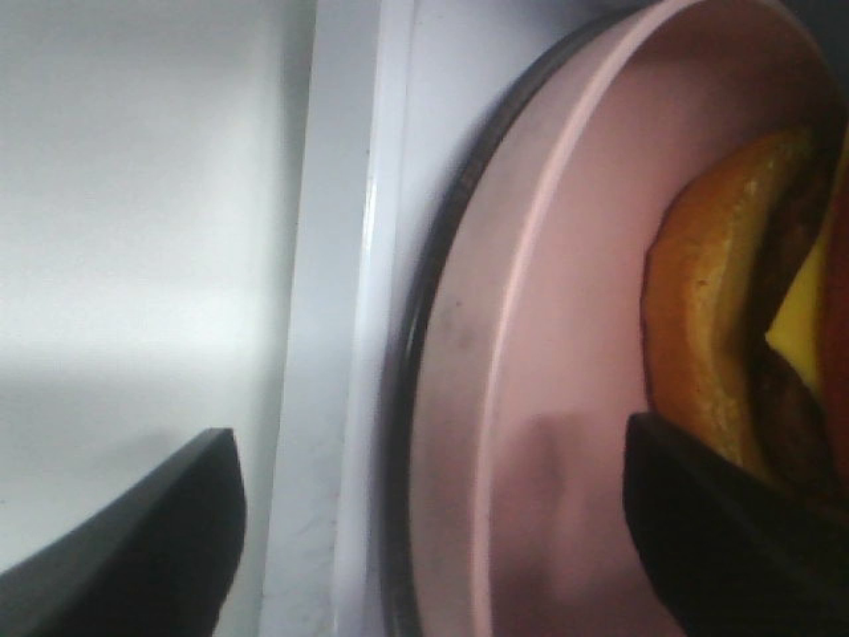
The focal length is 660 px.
<question>side-to-side offset of the pink plate at [531, 398] from fingertips
[mm]</question>
<answer>That's 26mm right.</answer>
<question>From the fingertips, how far forward (along the gripper axis) is the pink plate at [531, 398], in mm?</question>
<answer>Approximately 36mm.</answer>
